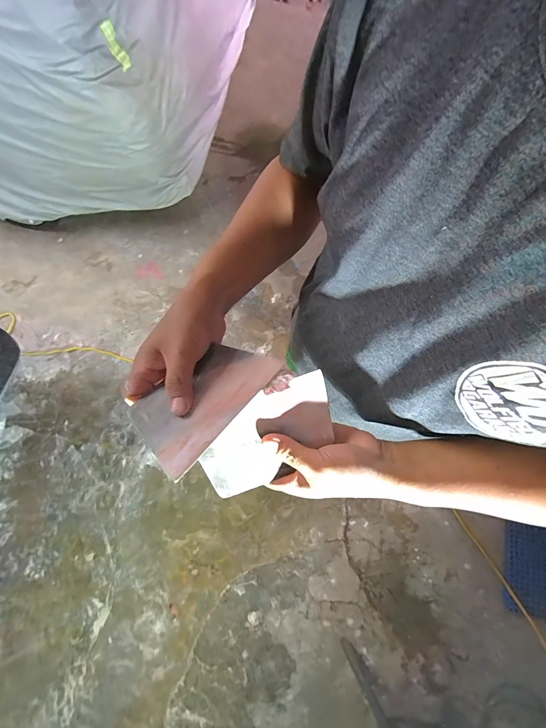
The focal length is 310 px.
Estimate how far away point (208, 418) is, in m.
0.297
